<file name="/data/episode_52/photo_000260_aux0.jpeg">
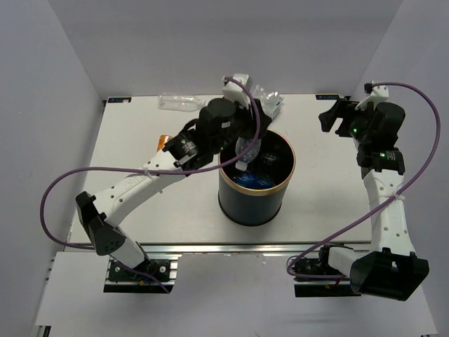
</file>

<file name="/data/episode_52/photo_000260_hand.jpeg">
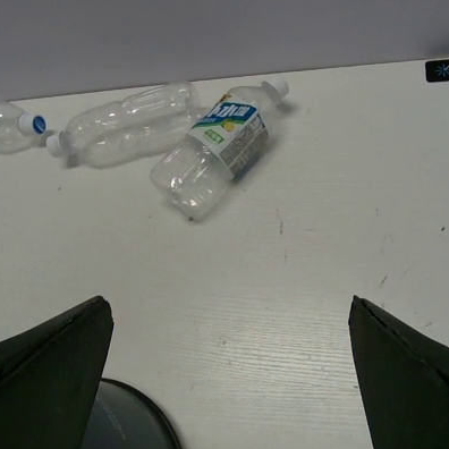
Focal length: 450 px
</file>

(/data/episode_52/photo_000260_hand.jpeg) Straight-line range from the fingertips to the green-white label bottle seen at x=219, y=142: 37.1 cm.
